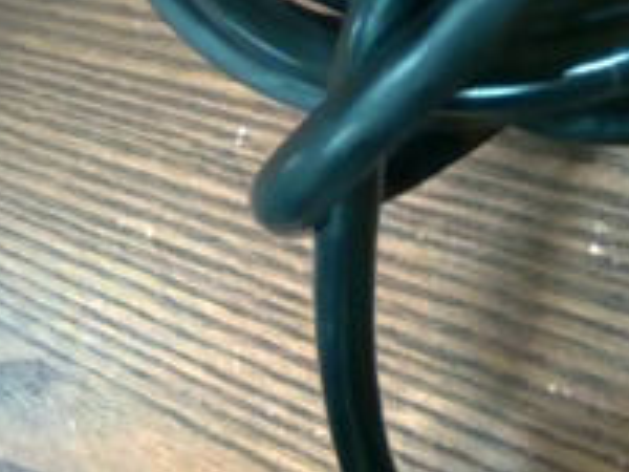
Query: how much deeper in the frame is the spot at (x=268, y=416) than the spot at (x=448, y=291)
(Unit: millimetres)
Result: 23 millimeters
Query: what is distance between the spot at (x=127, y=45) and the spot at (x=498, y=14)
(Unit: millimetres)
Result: 91 millimeters
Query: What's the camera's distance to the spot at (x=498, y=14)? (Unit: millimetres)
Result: 63 millimeters
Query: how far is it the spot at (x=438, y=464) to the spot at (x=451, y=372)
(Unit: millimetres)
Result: 12 millimeters
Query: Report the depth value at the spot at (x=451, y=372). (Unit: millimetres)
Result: 116 millimeters
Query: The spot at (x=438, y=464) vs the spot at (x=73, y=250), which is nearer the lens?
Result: the spot at (x=438, y=464)
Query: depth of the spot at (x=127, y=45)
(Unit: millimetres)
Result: 145 millimeters
